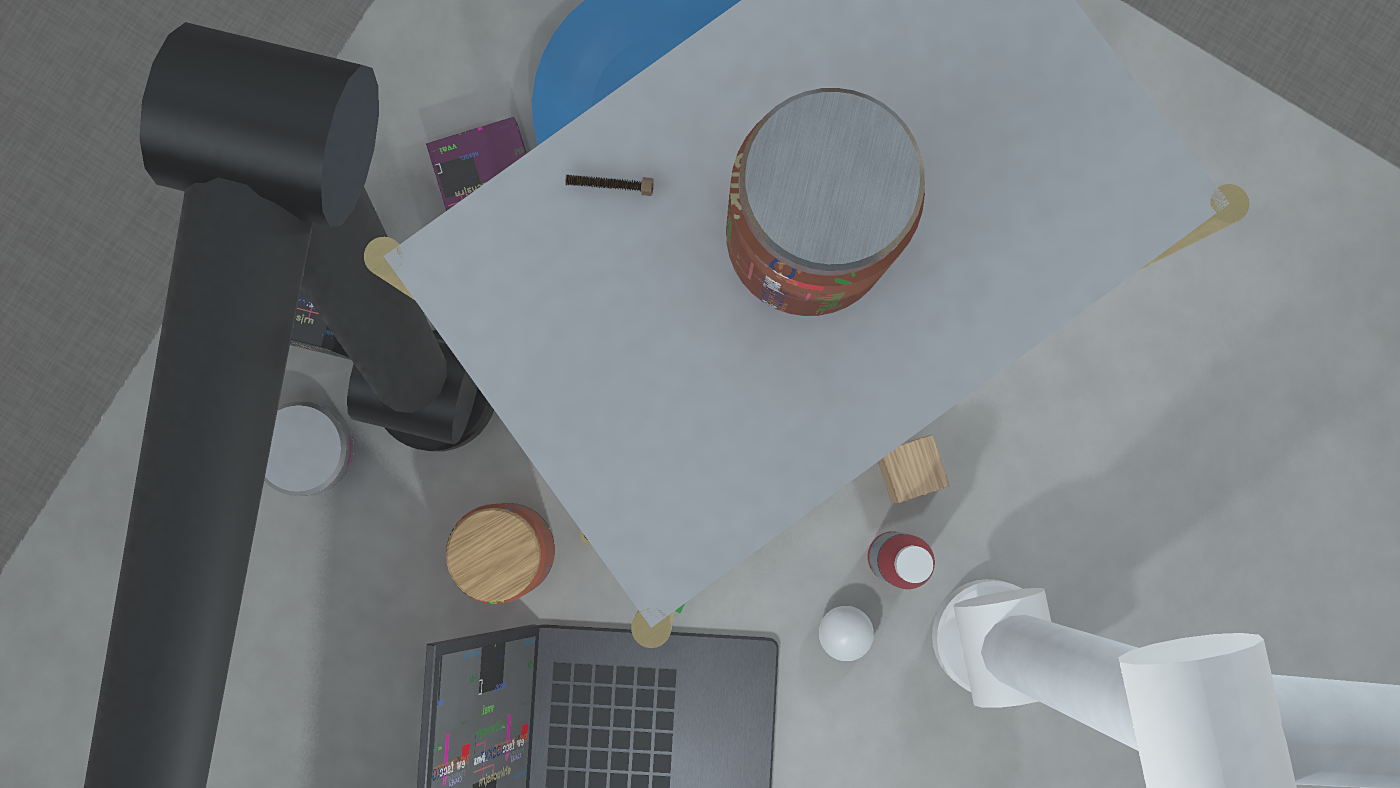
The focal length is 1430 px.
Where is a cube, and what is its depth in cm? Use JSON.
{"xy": [913, 470], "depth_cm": 126.4}
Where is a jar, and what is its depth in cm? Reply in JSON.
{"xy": [823, 200], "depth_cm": 49.4}
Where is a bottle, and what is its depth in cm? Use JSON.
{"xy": [901, 559], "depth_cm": 117.1}
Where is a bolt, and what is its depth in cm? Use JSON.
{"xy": [612, 183], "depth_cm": 60.5}
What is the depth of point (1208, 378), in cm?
131.7
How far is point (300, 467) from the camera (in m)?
1.28
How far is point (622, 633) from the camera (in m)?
1.29
